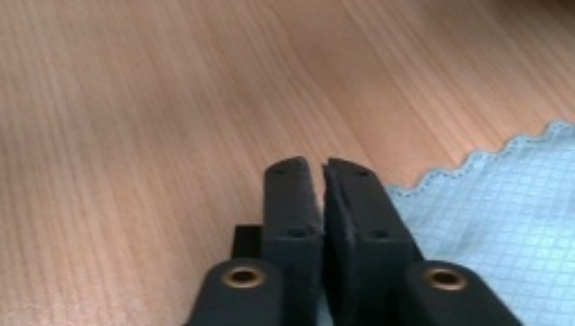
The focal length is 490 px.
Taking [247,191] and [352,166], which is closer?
[352,166]

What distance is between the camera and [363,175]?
0.10 metres

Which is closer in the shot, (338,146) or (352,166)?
(352,166)

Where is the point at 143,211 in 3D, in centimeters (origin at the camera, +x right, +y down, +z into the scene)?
(-3.3, 1.1, 11.3)

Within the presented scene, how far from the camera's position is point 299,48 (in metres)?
0.15

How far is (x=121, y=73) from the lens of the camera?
135 millimetres

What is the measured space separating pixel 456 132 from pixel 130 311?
0.09 meters

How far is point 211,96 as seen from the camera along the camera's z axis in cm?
13.4

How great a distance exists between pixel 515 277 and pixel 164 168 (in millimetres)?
86

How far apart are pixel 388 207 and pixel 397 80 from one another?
0.223ft

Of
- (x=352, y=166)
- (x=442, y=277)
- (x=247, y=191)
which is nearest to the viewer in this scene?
(x=442, y=277)

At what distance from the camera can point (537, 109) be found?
0.14 metres

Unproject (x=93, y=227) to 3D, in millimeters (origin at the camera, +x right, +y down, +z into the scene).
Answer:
(-44, 15, 110)

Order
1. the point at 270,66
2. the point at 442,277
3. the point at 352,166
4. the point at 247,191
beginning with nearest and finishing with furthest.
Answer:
the point at 442,277 < the point at 352,166 < the point at 247,191 < the point at 270,66

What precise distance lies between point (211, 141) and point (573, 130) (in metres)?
0.10

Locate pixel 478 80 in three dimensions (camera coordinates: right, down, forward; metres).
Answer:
(0.056, -0.024, 0.146)

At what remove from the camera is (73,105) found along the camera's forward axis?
0.13 m

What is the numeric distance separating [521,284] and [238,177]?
0.07 metres

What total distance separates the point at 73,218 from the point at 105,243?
0.01 metres

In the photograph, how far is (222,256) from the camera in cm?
10.9

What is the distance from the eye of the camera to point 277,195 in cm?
8.8

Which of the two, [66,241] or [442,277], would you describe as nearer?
[442,277]

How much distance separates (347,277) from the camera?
77mm
